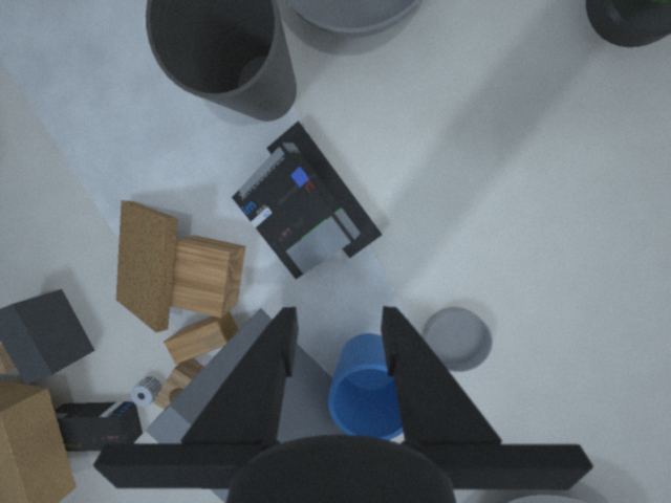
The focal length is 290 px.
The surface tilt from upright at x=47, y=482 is 13°.
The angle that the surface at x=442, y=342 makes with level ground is 0°.
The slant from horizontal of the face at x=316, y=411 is 90°.
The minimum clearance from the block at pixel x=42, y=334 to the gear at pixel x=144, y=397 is 0.07 meters.
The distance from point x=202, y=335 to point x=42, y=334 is 0.18 meters.
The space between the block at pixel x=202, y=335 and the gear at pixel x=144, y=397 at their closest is 0.06 meters.
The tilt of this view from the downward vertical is 11°.
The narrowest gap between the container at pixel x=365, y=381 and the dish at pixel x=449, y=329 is 0.03 meters.
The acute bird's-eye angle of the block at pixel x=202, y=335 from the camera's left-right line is 23°.
